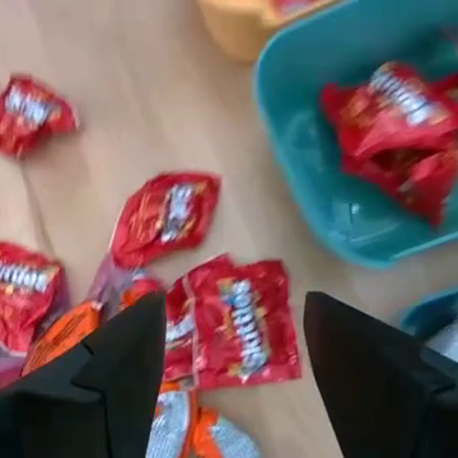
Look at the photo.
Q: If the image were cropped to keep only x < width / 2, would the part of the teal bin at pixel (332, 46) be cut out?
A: yes
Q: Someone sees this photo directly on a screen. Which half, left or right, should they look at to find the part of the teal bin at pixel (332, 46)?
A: right
